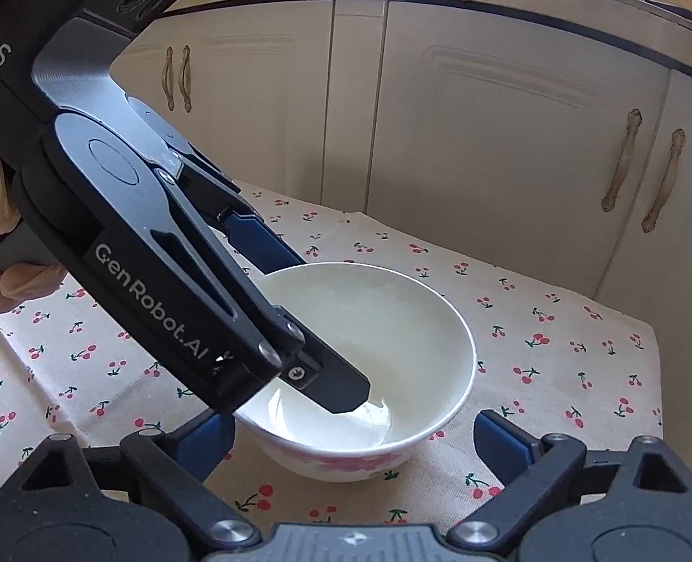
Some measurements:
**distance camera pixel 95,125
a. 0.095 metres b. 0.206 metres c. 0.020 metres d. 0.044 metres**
a.

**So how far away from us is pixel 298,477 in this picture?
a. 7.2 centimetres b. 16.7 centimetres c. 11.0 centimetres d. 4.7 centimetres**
b.

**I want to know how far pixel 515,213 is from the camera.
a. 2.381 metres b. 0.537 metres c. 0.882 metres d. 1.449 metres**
b.

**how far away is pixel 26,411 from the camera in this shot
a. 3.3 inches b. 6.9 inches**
b.

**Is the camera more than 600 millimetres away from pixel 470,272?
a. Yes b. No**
b.

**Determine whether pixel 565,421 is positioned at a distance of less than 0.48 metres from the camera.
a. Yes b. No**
a.

